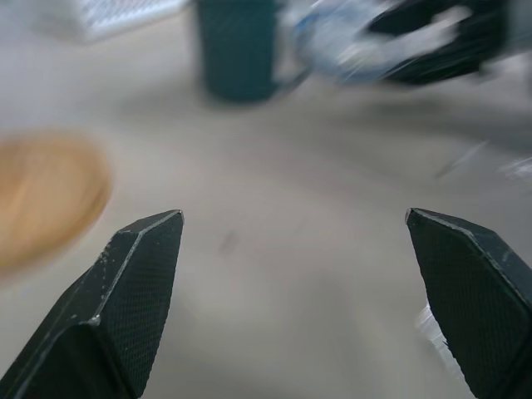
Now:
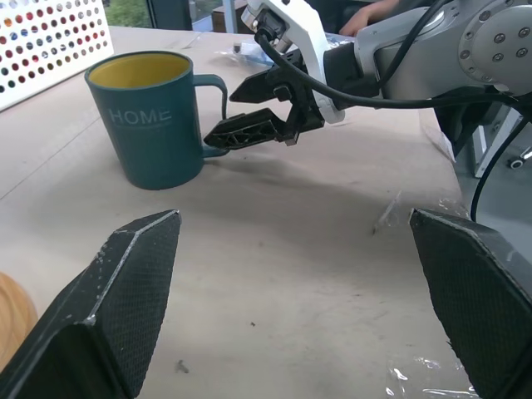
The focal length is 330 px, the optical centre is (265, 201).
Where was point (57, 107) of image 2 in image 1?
[151, 33]
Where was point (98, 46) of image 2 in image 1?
out of view
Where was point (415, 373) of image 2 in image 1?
hidden
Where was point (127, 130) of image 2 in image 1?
[214, 35]
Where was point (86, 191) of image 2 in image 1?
[166, 97]
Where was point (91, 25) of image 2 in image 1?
out of view
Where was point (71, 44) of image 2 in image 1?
out of view
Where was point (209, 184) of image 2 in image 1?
[279, 108]
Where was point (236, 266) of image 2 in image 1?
[293, 175]
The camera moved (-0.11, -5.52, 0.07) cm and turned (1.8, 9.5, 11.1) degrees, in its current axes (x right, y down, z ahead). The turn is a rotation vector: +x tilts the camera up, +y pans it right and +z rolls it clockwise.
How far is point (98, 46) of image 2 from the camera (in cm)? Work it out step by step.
Same point in image 1: out of view, so can't triangulate
Depth ~ 50.3 cm
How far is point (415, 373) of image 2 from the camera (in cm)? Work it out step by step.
Same point in image 1: hidden, so can't triangulate
Depth ~ 17.2 cm
